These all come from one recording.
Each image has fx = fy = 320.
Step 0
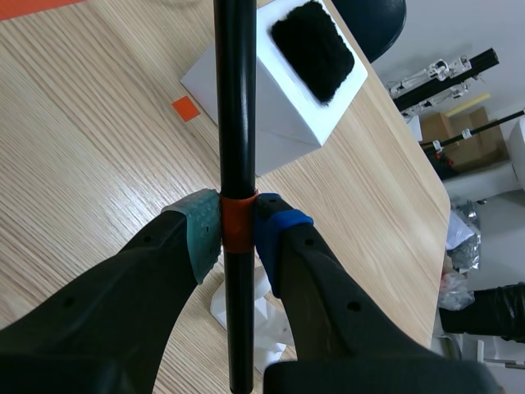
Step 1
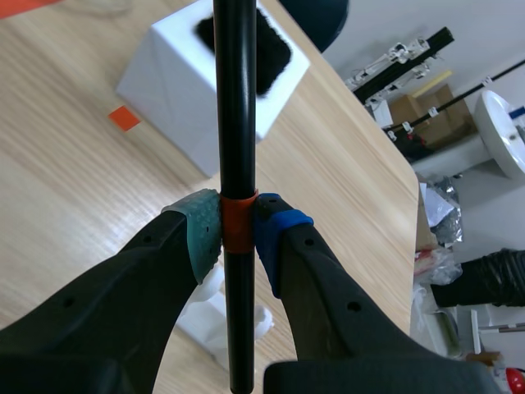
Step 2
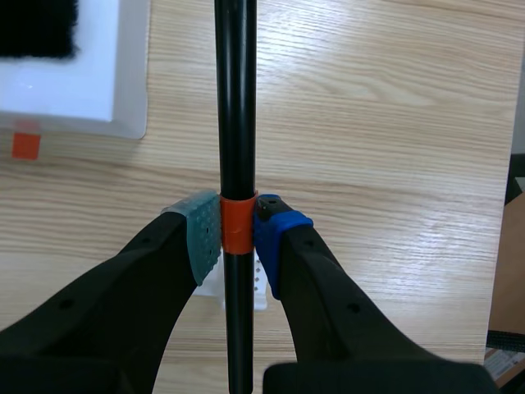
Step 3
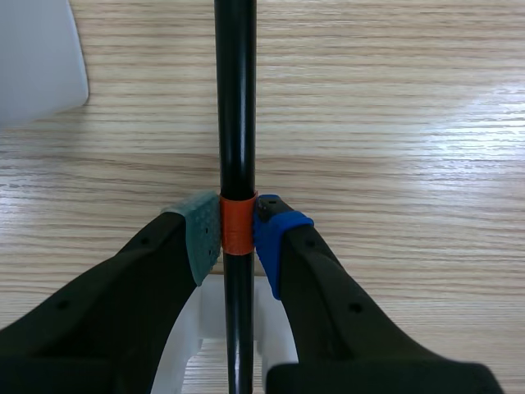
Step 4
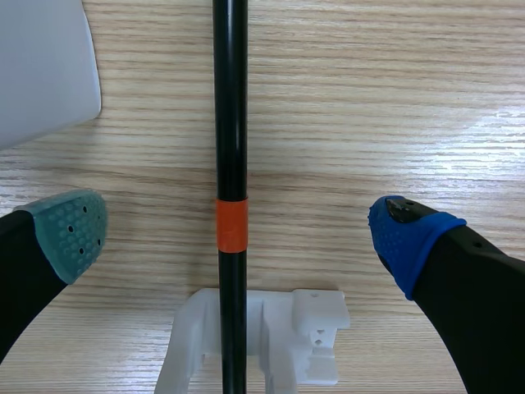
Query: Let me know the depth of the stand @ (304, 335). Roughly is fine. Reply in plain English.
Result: I'd say 15 centimetres.
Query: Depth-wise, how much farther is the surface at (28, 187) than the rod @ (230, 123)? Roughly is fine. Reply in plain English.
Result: Depth difference is 4 centimetres.
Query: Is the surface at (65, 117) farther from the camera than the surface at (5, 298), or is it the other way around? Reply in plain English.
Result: The surface at (65, 117) is more distant.
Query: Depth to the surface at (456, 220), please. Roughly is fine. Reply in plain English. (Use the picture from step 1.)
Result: It's about 206 centimetres away.
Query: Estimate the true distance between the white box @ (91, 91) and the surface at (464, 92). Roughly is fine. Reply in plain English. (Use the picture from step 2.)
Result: My estimate is 31 centimetres.
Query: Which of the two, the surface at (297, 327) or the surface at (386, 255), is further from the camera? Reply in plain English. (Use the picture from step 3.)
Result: That would be the surface at (386, 255).
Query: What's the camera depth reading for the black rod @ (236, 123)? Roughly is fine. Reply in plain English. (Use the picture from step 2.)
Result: Maybe 10 centimetres.
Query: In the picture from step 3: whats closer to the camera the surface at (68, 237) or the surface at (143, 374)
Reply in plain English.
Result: The nearer one is the surface at (143, 374).
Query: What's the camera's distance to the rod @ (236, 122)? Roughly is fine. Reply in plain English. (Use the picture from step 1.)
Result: Somewhere near 10 centimetres.
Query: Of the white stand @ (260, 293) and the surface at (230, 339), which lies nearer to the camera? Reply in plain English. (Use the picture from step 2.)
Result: Going with the surface at (230, 339).
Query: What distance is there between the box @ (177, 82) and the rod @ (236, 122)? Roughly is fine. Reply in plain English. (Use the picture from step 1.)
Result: Somewhere around 16 centimetres.
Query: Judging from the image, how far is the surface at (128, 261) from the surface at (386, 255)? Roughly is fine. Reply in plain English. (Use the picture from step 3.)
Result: ~13 centimetres
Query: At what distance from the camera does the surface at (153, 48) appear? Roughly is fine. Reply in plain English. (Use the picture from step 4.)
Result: I'd say 12 centimetres.
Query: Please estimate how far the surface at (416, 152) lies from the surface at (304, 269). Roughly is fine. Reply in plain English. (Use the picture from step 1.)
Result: The distance is about 236 centimetres.
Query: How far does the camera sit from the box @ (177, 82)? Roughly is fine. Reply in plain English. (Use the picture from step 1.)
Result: Somewhere near 24 centimetres.
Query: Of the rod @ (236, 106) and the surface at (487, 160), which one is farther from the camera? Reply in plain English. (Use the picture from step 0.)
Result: Looks like the surface at (487, 160).
